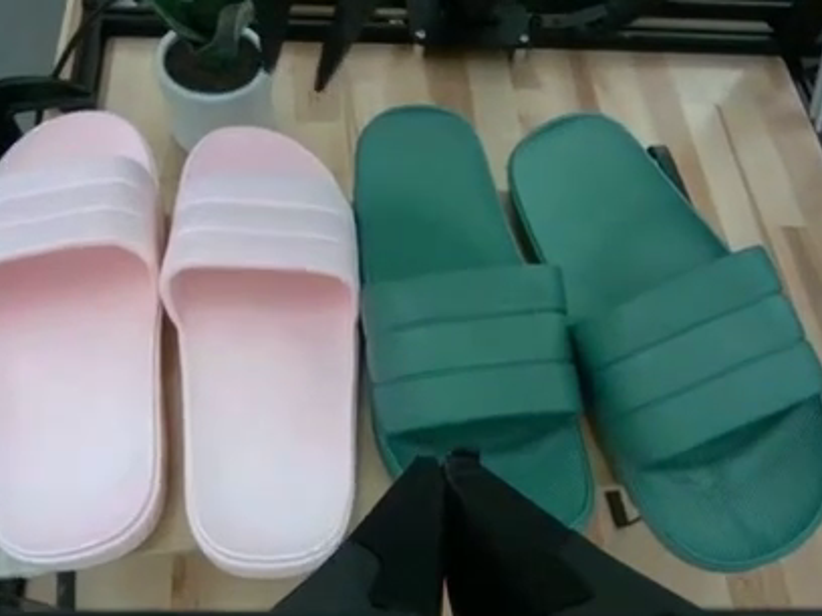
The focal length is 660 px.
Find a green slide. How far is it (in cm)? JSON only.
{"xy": [472, 373], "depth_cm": 30.3}
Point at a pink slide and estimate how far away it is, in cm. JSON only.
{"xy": [51, 282], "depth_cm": 30.8}
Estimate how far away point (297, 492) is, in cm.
29.5
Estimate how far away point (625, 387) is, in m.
0.30
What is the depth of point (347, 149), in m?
0.62
